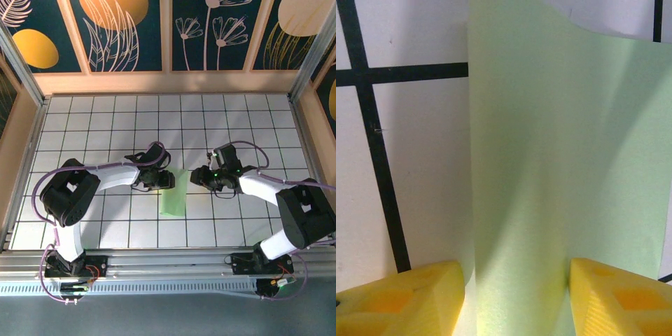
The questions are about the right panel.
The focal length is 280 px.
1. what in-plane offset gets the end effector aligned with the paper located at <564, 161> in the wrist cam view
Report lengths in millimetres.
right: 18, up: 34
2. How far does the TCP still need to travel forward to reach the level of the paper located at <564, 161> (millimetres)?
15
